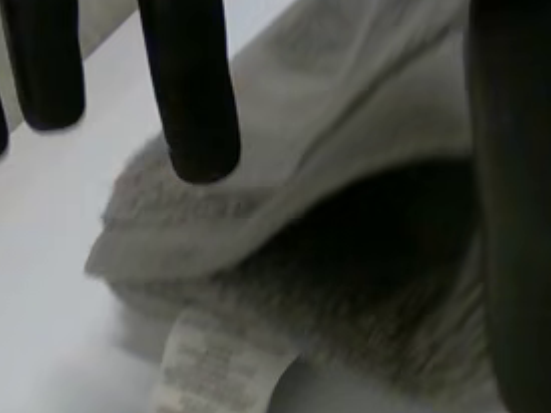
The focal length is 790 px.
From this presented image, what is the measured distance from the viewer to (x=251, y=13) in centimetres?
47.9

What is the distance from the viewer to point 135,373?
9.86 inches

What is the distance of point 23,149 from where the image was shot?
0.561 metres

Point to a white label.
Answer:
(215, 405)

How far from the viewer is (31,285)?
14.07 inches

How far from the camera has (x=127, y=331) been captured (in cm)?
27.4

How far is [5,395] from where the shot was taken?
11.24 inches

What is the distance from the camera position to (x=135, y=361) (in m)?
0.256
